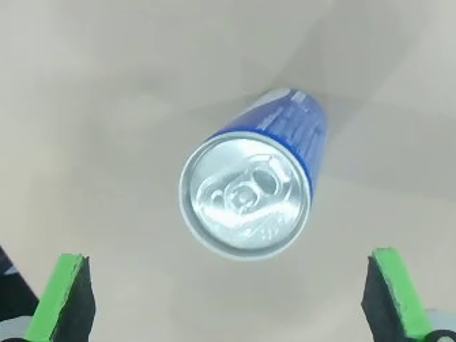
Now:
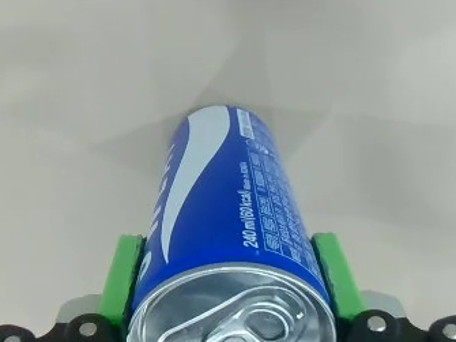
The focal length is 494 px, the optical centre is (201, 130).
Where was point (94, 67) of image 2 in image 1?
[199, 53]
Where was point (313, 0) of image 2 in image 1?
[358, 14]
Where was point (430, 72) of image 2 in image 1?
[450, 74]
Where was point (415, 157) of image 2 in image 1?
[438, 142]
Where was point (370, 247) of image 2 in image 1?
[401, 217]
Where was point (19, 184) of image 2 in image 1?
[134, 138]
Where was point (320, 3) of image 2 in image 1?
[363, 16]
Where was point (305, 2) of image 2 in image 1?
[352, 14]
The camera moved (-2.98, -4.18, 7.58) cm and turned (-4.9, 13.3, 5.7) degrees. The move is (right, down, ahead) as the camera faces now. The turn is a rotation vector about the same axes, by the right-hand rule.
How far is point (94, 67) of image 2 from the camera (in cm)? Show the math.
Same point in image 1: (199, 53)
Lens distortion: small
Without the rotation = (199, 53) rotated by (4.9, -13.3, -5.7) degrees = (71, 12)
Parallax in y = 12 - 67 = -55 px
Pixels from centre = 12 - 130 = -118 px
Depth = (focal length × move down - pixels from centre × move ahead) / parallax = (494 × (-4.18) - (-118) × 7.58) / (-55) = (-2064.92 - (-894.44)) / (-55) = -1170.48 / (-55) = 21.3 cm
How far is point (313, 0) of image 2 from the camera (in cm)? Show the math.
Same point in image 1: (358, 14)
Lens distortion: too large to triangulate
Depth ≈ 20.7 cm
